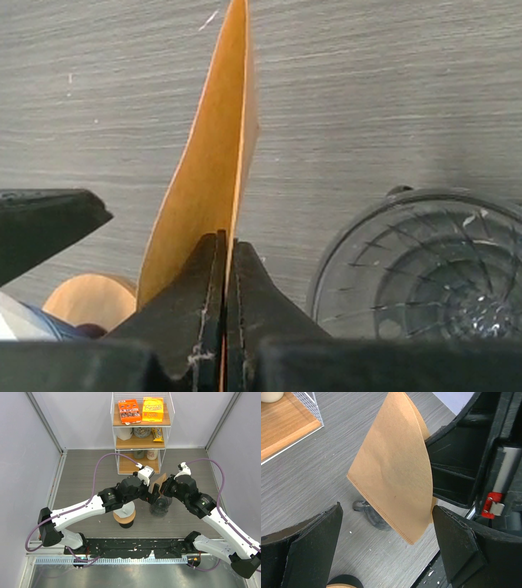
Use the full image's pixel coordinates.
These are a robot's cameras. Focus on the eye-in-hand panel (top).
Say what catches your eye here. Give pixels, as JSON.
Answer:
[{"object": "filter", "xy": [220, 117]}]

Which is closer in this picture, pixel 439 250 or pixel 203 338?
pixel 203 338

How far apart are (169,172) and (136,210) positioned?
52 millimetres

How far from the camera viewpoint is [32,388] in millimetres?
32

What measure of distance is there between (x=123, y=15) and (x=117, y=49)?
3.5 centimetres

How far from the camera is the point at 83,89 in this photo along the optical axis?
570mm

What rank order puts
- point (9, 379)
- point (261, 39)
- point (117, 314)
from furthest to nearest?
point (261, 39) → point (117, 314) → point (9, 379)

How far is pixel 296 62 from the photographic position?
43.7 cm

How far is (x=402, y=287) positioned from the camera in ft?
0.801

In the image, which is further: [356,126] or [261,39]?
[261,39]

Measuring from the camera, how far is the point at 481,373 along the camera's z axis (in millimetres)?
34

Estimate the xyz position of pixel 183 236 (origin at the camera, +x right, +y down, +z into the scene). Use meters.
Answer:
(-0.020, 0.011, 0.145)

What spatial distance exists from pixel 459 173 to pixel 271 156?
14.4 centimetres

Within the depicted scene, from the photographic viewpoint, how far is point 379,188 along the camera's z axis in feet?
1.288

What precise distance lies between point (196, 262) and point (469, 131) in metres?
0.289

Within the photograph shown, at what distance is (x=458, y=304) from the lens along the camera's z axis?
25.8cm

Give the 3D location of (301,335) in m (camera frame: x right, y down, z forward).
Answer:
(0.006, 0.021, 0.084)

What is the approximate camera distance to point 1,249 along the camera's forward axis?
178mm
